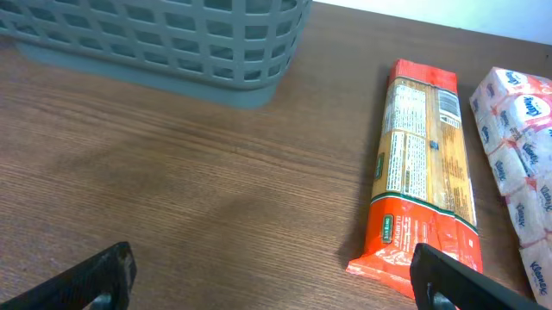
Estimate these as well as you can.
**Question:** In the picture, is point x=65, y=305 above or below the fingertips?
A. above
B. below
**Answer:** B.

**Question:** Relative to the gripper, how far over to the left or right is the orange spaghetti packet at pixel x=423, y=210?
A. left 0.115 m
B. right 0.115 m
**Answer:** B.

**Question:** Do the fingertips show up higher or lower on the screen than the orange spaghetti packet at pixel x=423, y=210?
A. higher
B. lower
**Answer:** B.

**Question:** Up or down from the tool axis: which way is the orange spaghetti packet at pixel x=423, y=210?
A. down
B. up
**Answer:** A.

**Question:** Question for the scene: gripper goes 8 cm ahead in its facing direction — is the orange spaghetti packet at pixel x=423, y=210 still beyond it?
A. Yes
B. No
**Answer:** A.

